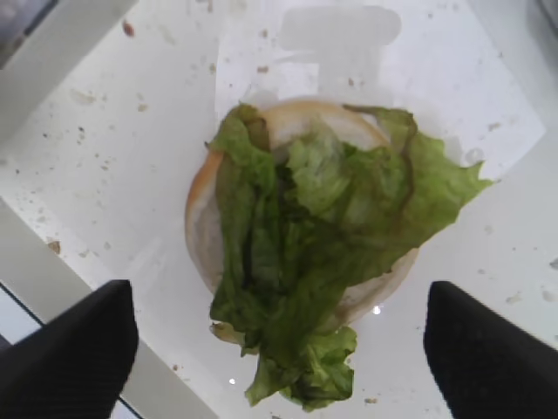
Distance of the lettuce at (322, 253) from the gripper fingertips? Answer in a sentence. The distance separating the lettuce at (322, 253) from the fingertips is 2.9cm.
